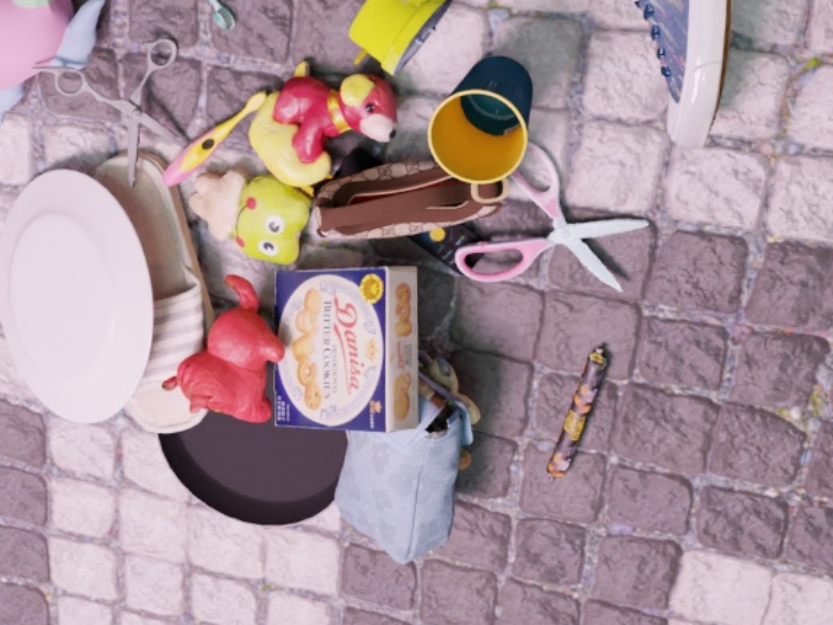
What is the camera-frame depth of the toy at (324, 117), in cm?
116.4
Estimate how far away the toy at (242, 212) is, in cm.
123.0
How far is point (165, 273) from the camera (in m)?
1.237
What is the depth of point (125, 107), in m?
1.197
